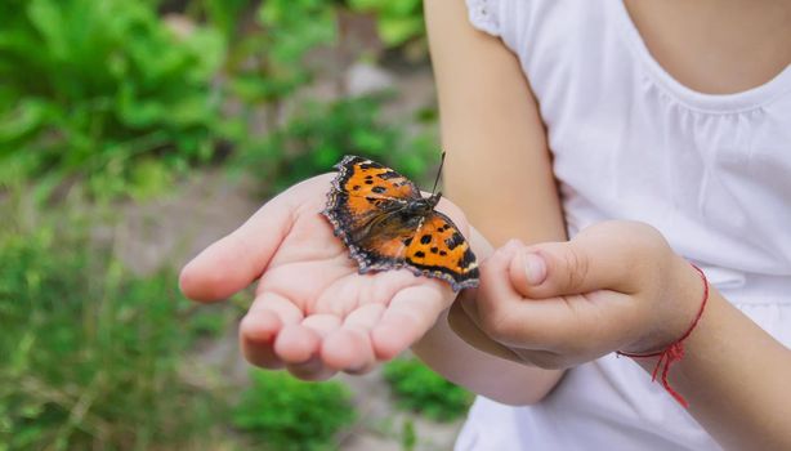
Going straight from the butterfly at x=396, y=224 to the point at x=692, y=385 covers 0.118 meters.
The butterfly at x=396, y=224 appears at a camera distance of 0.518 meters.
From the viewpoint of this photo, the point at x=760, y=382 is 0.539 meters away.
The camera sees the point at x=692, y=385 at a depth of 0.541 meters.
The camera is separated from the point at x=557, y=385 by 0.608 meters.
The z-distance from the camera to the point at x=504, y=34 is 0.614 meters.
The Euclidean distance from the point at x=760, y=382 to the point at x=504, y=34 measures 0.171 meters.
